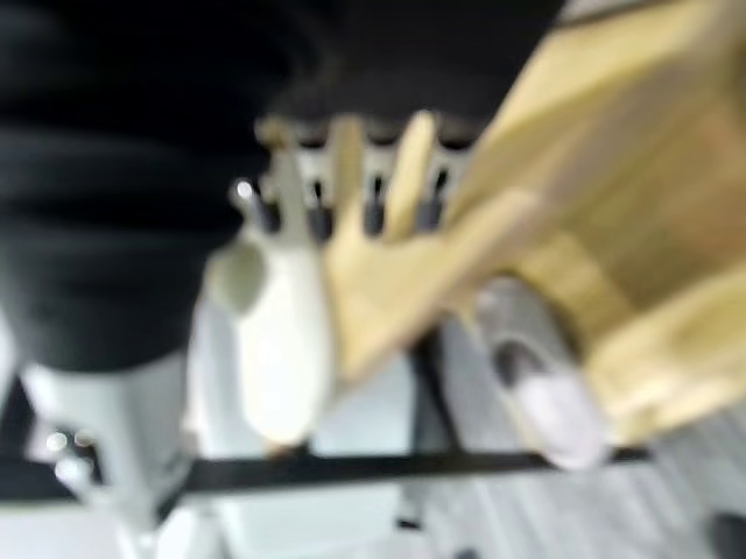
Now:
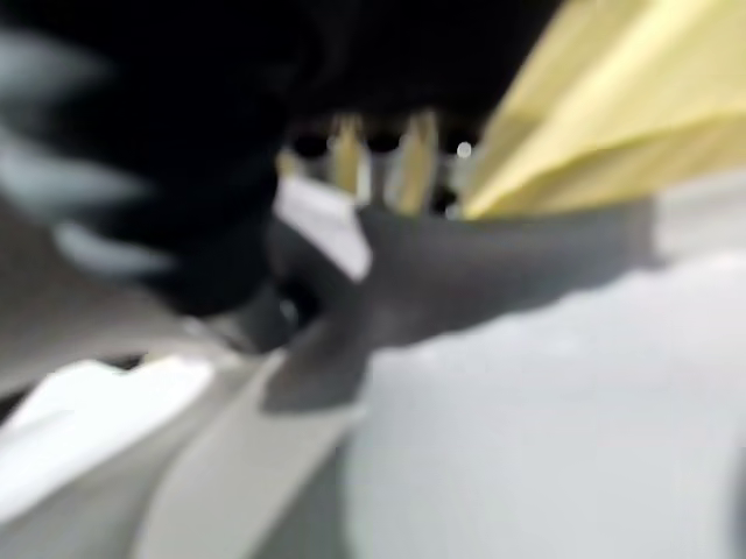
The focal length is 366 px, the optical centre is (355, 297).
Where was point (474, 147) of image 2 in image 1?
on the gripper
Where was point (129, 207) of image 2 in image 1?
on the gripper
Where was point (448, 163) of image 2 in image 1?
on the gripper
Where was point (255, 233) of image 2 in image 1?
on the gripper
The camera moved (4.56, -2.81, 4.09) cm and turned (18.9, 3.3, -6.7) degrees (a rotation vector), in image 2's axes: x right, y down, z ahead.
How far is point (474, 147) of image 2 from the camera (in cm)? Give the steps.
In image 1: it moves with the camera, so can't triangulate
Estimated depth ≈ 11.1 cm
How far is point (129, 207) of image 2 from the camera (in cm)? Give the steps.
In image 1: it moves with the camera, so can't triangulate
Estimated depth ≈ 5.1 cm
